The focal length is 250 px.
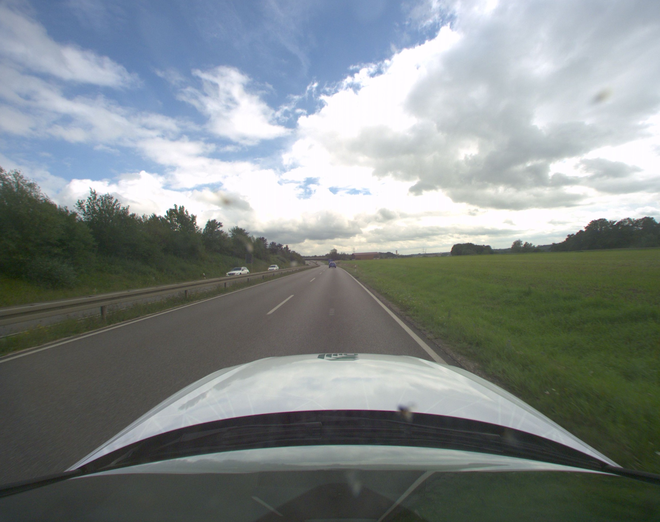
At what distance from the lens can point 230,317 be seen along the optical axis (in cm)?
708

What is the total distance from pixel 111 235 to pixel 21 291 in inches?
443

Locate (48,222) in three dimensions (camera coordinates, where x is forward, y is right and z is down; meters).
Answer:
(17.82, -20.64, -2.62)

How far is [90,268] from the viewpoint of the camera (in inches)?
895

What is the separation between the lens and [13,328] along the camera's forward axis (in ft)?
18.7

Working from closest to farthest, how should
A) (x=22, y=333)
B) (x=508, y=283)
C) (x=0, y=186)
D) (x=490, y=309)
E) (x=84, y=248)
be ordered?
(x=22, y=333)
(x=490, y=309)
(x=508, y=283)
(x=0, y=186)
(x=84, y=248)

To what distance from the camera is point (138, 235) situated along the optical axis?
27375 mm

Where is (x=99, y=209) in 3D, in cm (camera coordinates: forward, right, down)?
(2484, -2365, -493)

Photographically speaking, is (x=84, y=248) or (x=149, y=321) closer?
(x=149, y=321)

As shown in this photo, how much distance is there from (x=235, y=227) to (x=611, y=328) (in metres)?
71.2

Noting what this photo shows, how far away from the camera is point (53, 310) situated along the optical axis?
5.73 meters

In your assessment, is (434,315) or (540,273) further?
(540,273)

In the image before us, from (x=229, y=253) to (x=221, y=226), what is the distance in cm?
728

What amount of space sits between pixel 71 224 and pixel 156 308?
843 inches

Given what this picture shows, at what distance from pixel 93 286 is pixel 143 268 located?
291 inches

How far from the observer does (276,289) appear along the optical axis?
13.8 m

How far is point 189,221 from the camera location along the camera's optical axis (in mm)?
40276

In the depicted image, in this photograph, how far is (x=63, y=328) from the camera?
20.1 ft

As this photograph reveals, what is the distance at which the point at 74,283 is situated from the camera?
19543 mm

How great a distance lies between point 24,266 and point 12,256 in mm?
2483

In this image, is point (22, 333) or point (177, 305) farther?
point (177, 305)

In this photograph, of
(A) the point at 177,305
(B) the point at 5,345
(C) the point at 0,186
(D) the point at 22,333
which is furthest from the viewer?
(C) the point at 0,186

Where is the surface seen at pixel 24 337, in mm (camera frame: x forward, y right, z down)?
(5482, -6887, 1704)
